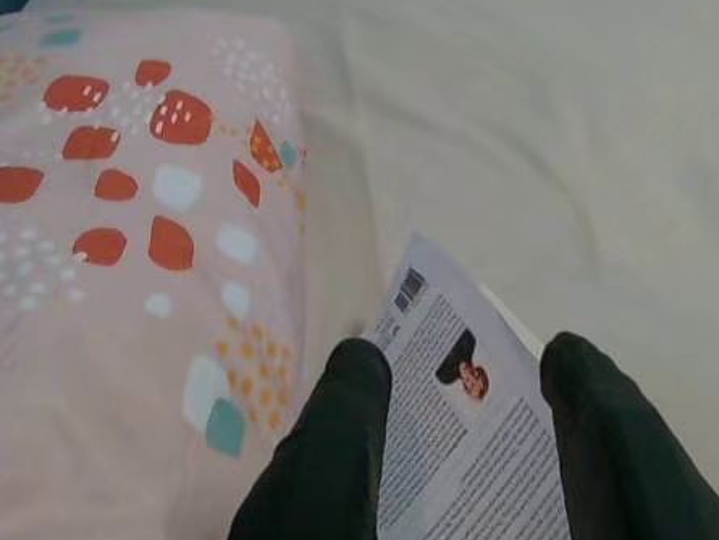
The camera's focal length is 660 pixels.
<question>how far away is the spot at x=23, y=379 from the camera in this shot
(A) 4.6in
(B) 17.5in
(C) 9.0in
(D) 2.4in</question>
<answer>C</answer>
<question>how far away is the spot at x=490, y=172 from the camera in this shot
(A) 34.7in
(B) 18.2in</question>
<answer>B</answer>
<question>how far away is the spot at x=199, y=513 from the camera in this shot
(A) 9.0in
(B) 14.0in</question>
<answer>A</answer>
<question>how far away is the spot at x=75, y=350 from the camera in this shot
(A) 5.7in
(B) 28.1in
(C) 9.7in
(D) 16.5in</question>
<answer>C</answer>
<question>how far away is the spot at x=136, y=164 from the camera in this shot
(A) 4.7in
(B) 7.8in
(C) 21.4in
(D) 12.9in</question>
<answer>D</answer>
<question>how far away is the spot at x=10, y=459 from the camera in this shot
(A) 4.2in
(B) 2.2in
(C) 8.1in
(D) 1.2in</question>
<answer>C</answer>
